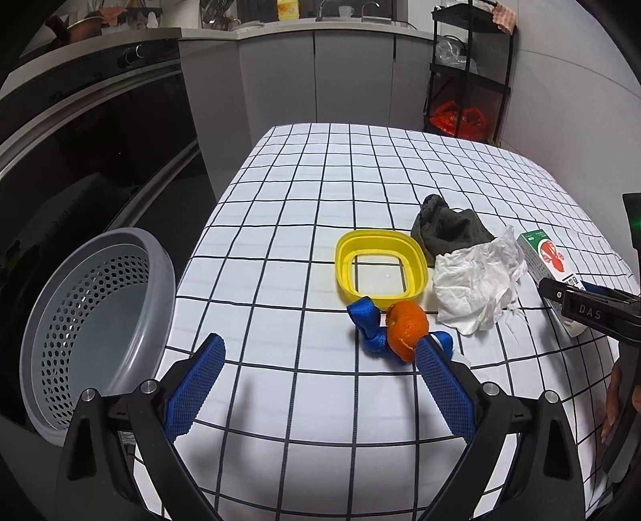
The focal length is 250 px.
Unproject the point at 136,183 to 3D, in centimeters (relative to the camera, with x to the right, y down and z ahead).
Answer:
(-43.1, -19.8, 42.8)

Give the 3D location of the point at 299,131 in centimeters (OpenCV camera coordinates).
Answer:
(-4.3, -27.5, 43.9)

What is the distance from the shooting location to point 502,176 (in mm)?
338

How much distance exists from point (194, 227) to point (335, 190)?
0.614m

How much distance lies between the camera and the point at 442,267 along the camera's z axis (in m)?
0.155

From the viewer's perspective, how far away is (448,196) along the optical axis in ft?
0.919

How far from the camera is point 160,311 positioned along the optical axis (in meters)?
0.161

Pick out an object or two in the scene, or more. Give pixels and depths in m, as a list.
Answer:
- orange peel (404, 326): 0.129 m
- blue strap (366, 320): 0.140 m
- yellow lid (380, 267): 0.205 m

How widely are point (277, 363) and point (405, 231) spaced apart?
0.567 ft

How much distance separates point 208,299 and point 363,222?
0.166 m

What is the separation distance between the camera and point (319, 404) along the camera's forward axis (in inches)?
5.26

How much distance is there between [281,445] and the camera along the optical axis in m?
0.116

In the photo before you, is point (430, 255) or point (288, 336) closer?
point (288, 336)

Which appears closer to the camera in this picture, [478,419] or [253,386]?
[478,419]

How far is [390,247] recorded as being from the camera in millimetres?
215

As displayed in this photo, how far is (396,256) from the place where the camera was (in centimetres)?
21.0

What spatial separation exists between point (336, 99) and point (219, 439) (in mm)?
1249

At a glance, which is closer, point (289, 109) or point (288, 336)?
point (288, 336)
